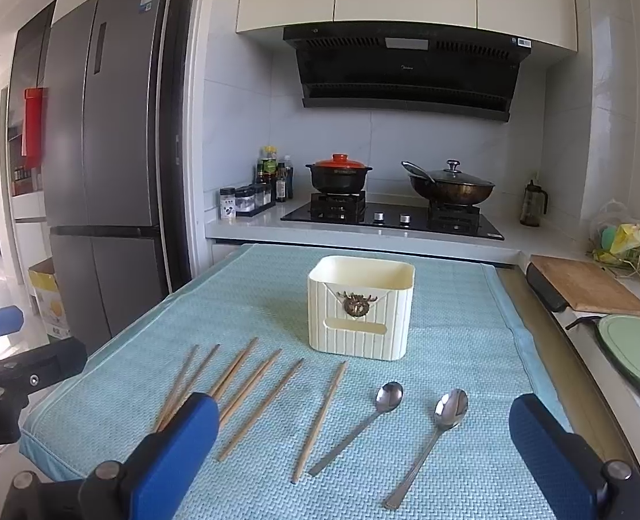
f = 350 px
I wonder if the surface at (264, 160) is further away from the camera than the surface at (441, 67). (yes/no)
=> yes
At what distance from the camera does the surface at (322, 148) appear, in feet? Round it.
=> about 5 ft
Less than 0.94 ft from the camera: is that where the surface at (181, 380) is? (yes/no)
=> no
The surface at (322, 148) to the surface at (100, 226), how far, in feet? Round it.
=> about 3 ft
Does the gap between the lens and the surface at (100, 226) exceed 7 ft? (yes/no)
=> no
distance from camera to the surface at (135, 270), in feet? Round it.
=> about 4 ft
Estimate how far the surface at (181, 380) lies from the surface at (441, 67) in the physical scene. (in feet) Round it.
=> about 4 ft
